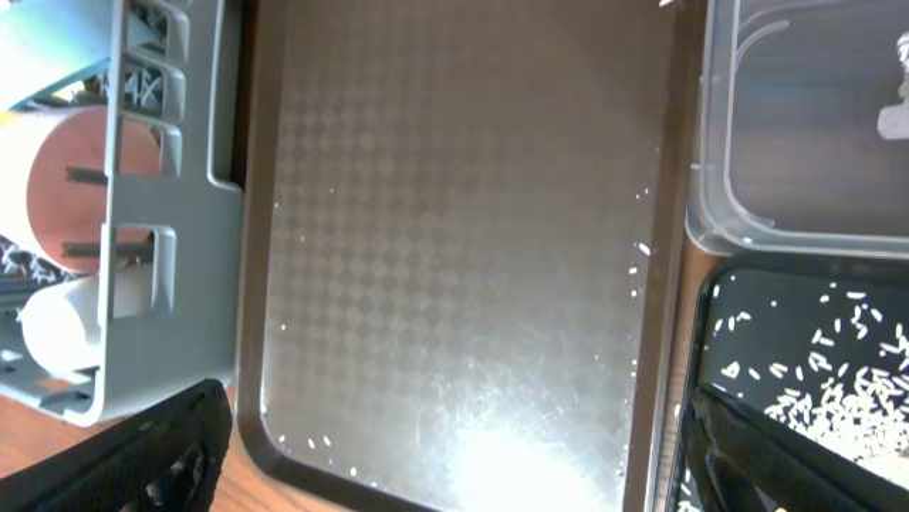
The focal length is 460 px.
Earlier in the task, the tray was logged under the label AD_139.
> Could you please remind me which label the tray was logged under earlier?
The tray was logged under the label AD_139.
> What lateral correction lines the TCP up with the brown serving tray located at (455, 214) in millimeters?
Right 2 mm
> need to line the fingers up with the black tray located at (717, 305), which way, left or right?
Right
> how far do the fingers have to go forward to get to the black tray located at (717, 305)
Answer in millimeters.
~134 mm
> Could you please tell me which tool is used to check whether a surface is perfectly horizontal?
A spirit level
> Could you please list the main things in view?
In view are a brown tray, a grey rack holding cup-like items, a clear plastic container, a black tray with white grains, and two dark gripper fingers.
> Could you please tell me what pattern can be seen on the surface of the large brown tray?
The brown tray has a checkered pattern of small diamonds.
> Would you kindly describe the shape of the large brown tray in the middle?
It looks rectangular with a rounded corner and a raised rim.
